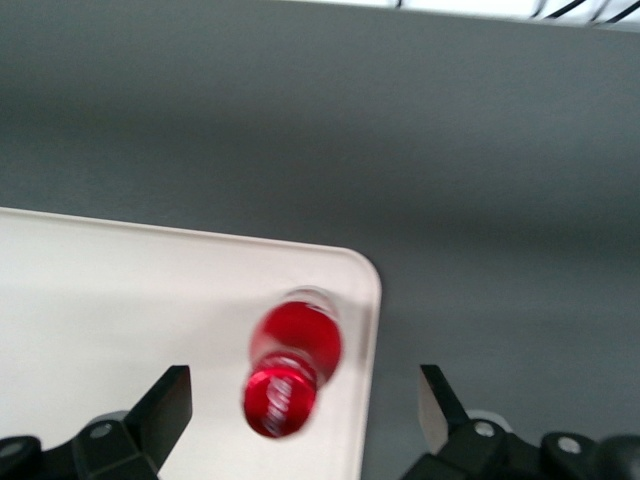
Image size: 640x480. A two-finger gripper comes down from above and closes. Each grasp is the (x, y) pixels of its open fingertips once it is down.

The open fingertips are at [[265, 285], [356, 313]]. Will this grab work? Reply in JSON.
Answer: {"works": false, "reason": "misses"}

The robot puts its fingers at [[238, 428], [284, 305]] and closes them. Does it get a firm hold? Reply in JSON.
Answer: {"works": true}

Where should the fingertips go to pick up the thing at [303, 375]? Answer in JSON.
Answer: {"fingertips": [[230, 361], [341, 389]]}

